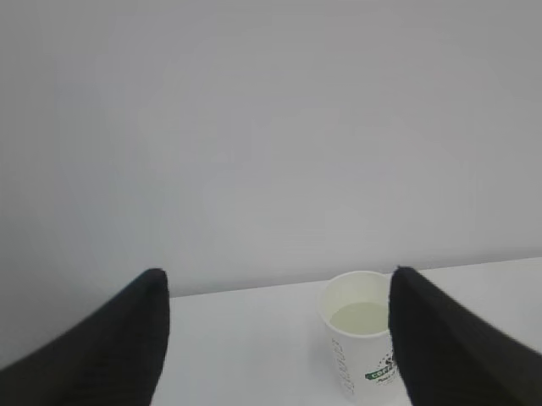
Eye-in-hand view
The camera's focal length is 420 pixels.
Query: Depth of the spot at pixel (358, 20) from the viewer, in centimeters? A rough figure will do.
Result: 46
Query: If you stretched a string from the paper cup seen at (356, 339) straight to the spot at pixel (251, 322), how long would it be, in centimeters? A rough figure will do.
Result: 23
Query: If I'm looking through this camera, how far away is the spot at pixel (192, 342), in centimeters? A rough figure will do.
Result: 55
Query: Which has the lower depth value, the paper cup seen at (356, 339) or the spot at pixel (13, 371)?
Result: spot at pixel (13, 371)
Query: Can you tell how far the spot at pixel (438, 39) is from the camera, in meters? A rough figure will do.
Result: 0.47
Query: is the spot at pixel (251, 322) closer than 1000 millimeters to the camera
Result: yep
